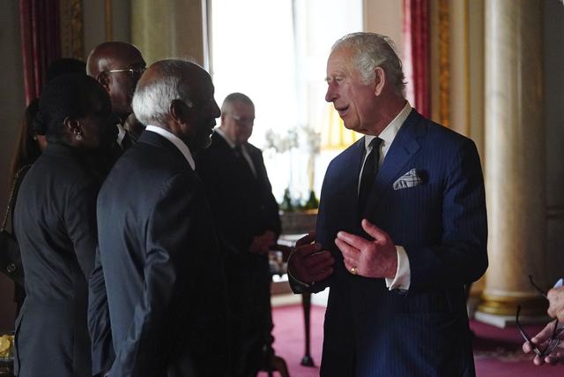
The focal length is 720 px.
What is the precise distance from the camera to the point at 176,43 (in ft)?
17.8

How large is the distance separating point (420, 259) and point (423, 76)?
5.75 m

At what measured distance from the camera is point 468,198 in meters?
2.09

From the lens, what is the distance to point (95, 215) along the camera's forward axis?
2396 millimetres

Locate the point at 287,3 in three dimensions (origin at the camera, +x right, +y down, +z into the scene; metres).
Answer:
(0.07, -2.28, 8.87)

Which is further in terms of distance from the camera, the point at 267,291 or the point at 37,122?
the point at 267,291

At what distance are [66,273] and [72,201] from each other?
10.1 inches

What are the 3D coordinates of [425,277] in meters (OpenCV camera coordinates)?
(0.40, 0.25, 2.01)

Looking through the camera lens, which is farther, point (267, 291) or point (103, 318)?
point (267, 291)

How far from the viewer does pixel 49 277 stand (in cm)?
245

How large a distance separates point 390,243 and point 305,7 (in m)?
7.25

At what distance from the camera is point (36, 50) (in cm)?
530

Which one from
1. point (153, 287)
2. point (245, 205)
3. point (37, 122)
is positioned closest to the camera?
point (153, 287)

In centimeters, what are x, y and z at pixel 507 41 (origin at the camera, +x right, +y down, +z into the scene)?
(221, -144, 707)

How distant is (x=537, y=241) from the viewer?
7203 millimetres

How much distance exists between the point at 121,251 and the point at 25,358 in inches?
28.4

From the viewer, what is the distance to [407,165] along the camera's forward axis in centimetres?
220

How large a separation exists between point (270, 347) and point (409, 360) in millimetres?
2941

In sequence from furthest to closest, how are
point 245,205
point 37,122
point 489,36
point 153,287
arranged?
1. point 489,36
2. point 245,205
3. point 37,122
4. point 153,287

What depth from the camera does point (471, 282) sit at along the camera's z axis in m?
2.14

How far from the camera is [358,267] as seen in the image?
6.47 feet

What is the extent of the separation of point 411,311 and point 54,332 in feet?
3.91

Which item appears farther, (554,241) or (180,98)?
(554,241)
